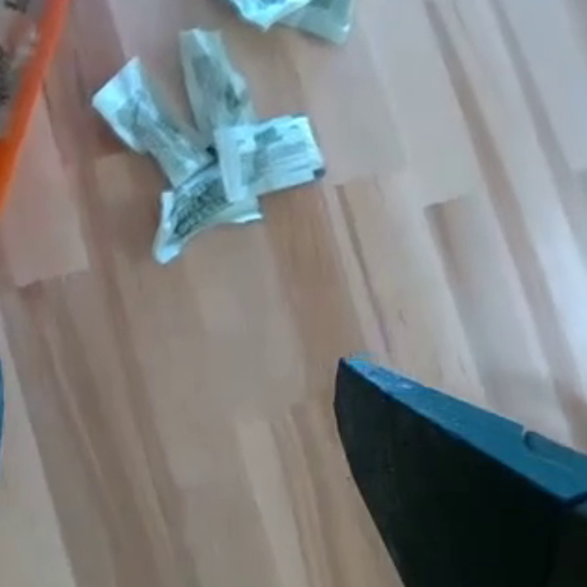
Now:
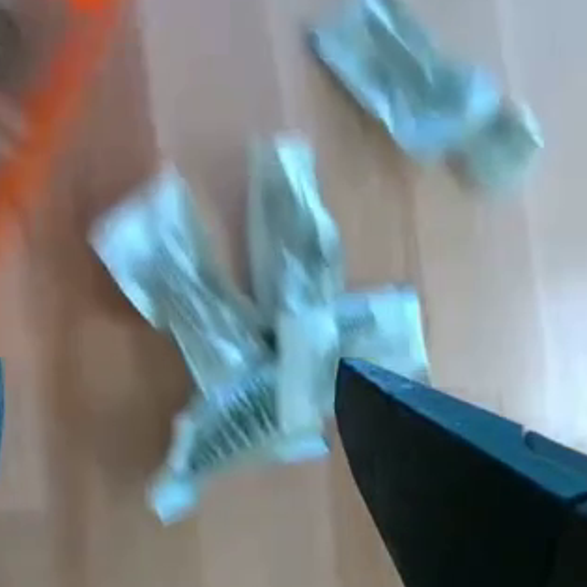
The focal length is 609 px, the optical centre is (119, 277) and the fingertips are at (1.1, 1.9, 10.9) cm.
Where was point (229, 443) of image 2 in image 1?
[197, 215]
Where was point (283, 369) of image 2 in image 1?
[223, 168]
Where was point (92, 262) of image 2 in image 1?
[95, 120]
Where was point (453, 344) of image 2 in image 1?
[337, 146]
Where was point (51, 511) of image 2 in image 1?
[93, 270]
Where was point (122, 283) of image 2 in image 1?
[115, 127]
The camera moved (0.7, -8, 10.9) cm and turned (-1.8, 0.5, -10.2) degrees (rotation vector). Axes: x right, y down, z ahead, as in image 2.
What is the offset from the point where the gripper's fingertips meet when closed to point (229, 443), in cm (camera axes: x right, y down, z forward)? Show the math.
In image 1: (197, 215)
Lens distortion: small
Without the rotation = (197, 215) rotated by (1.8, -0.5, 10.2) degrees = (203, 210)
Shift in y = 210 - 443 = -233 px
Pixels from centre = 210 - 277 = -67 px
Depth = (focal length * move down - pixels from centre * move ahead) / shift = (609 * (-8) - (-67) * 10.9) / (-233) = (-4872 - (-730.3)) / (-233) = -4141.7 / (-233) = 17.8 cm
Right of the camera = (x - centre x) * depth / focal length = (229 - 119) * 17.8 / 609 = 3.2 cm
Down from the camera = (y - centre y) * depth / focal length = (443 - 277) * 17.8 / 609 = 4.9 cm
Offset = (right, down, depth) - fingertips = (3.2, 4.9, 17.8) - (1.1, 1.9, 10.9) = (2.1, 3.0, 6.9) cm
If I closed now, would that point be between the fingertips? no
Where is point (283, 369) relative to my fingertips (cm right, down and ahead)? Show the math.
In image 1: (223, 168)
Lens distortion: small
Without the rotation = (223, 168) rotated by (1.8, -0.5, 10.2) degrees = (238, 168)
Shift in y = 168 - 369 = -201 px
Pixels from centre = 168 - 277 = -109 px
Depth = (focal length * move down - pixels from centre * move ahead) / shift = (609 * (-8) - (-109) * 10.9) / (-201) = (-4872 - (-1188.1)) / (-201) = -3683.9 / (-201) = 18.3 cm
Right of the camera = (x - centre x) * depth / focal length = (283 - 119) * 18.3 / 609 = 4.9 cm
Down from the camera = (y - centre y) * depth / focal length = (369 - 277) * 18.3 / 609 = 2.8 cm
Offset = (right, down, depth) - fingertips = (4.9, 2.8, 18.3) - (1.1, 1.9, 10.9) = (3.8, 0.9, 7.4) cm
If I closed now, would that point be between the fingertips? no
